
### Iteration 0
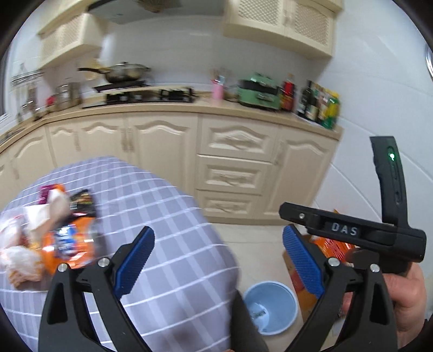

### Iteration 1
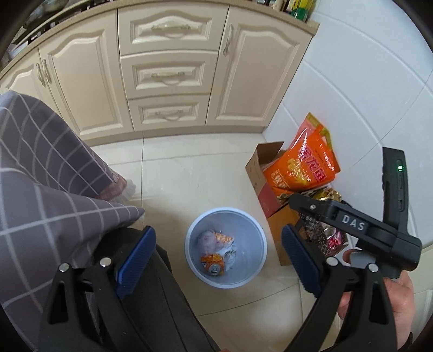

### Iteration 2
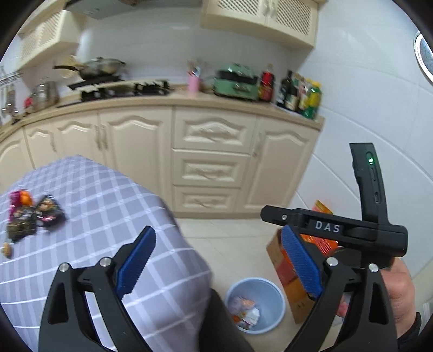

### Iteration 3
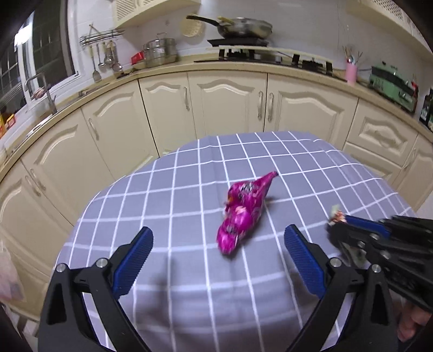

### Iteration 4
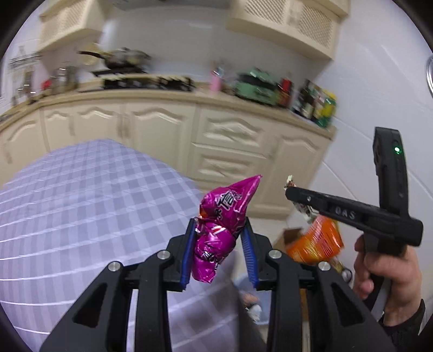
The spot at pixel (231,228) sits 4.1 in from the camera.
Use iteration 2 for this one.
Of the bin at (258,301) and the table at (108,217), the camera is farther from the bin.
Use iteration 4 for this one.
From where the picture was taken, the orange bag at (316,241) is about 30.2 in away.
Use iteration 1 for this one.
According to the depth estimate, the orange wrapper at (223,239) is 25.8 in from the camera.
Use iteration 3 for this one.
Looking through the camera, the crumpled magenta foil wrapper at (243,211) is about 5.2 in away.
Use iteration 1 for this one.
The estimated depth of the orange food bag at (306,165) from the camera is 24.9 in.
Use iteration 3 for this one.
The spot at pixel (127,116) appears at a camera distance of 35.1 in.
